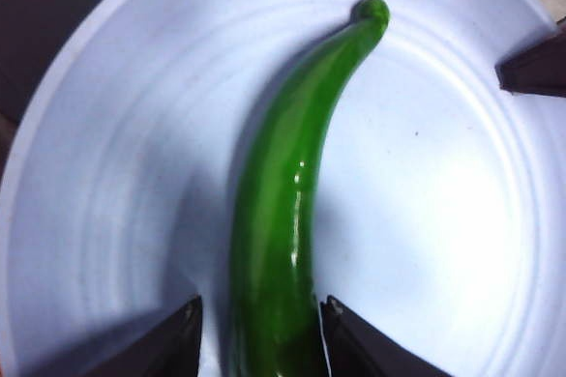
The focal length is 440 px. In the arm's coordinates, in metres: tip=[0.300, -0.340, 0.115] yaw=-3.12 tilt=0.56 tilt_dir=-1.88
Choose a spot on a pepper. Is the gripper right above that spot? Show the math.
Pepper: pixel (286, 212)
Going straight down, the gripper lands at: (263, 311)
Gap right in the picture ≈ 0.004 m
Gap up in the picture ≈ 0.028 m
Picture right, in the arm's axes = (cos(yaw), sin(yaw)) = (cos(-3.12), sin(-3.12)) = (-1.000, -0.022)
Picture up, in the arm's axes = (-sin(yaw), cos(yaw)) = (0.022, -1.000)
Move = gap right × picture right + gap up × picture up = 0.004 × (-1.000, -0.022) + 0.028 × (0.022, -1.000) = (-0.003, -0.028) m
New position = tip + move = (0.300, -0.340) + (-0.003, -0.028) = (0.297, -0.368) m
Length of the move = √((-0.003)² + (-0.028)²) = 0.028 m
Lined up (within 0.02 m)? 0.028 ≥ 0.02, so no
